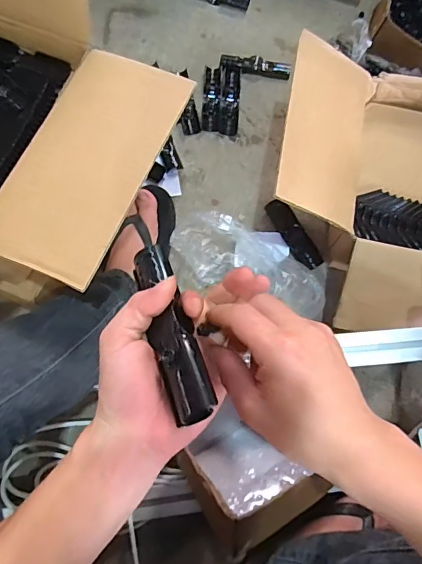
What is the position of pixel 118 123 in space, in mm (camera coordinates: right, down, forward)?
(-99, -169, 470)

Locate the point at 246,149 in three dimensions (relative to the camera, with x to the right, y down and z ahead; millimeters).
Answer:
(63, -237, 789)

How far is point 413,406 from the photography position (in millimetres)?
691

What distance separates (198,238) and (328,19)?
0.532m

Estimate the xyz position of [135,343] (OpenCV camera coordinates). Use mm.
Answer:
(-52, 42, 308)

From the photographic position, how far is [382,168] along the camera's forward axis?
700 mm

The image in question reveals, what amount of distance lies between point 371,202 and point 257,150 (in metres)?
0.238

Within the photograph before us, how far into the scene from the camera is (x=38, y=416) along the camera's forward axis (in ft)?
1.405

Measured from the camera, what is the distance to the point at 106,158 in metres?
0.461

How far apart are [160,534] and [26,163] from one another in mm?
523

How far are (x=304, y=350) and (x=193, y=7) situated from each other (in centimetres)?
83.4

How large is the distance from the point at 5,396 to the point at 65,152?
0.249 metres

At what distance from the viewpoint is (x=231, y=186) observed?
0.772 meters

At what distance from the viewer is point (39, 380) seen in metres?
0.427

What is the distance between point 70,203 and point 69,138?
7.7 cm

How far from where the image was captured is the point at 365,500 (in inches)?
10.50

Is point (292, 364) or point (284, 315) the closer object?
point (292, 364)

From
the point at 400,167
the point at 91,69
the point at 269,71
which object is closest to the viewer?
the point at 91,69

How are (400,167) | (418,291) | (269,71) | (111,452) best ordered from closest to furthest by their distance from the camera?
(111,452) < (418,291) < (400,167) < (269,71)

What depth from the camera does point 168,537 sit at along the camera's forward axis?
642mm

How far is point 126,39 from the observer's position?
2.782 ft

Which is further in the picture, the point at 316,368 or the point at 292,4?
the point at 292,4
